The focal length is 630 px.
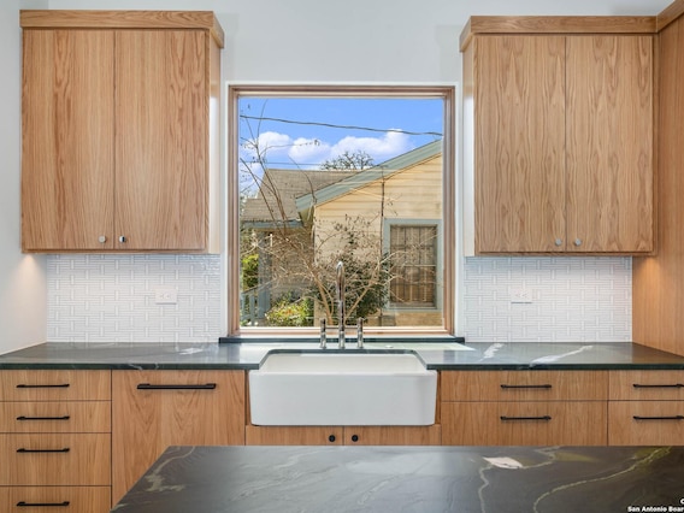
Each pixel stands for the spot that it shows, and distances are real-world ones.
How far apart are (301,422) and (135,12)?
206 centimetres

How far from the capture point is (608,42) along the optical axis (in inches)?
121

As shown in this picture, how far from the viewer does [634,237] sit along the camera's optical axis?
10.1 ft

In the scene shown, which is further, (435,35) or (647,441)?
(435,35)

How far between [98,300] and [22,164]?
0.79m

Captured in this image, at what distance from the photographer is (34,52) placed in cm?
304

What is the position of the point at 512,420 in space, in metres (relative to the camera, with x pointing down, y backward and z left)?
(0.71, -2.72, -0.73)

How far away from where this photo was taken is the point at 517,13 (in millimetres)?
3403

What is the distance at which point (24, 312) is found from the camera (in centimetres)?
314

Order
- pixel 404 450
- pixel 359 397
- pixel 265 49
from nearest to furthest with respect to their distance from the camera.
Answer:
pixel 404 450 < pixel 359 397 < pixel 265 49

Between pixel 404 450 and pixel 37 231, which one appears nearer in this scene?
pixel 404 450

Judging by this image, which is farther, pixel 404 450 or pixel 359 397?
pixel 359 397

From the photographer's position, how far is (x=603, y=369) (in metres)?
2.72

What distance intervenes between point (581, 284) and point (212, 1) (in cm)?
250

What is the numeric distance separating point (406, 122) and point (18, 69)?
6.48 ft

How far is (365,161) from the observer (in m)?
3.55

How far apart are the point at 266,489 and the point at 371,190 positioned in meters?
2.51

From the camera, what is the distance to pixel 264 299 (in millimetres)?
3528

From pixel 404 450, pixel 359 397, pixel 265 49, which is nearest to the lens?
pixel 404 450

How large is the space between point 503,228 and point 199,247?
4.84 ft

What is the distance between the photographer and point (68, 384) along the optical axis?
271 centimetres

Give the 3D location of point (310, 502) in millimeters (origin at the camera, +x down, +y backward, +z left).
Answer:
(437, -1124, 57)

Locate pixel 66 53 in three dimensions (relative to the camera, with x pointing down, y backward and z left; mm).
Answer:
(-972, -3041, 1318)
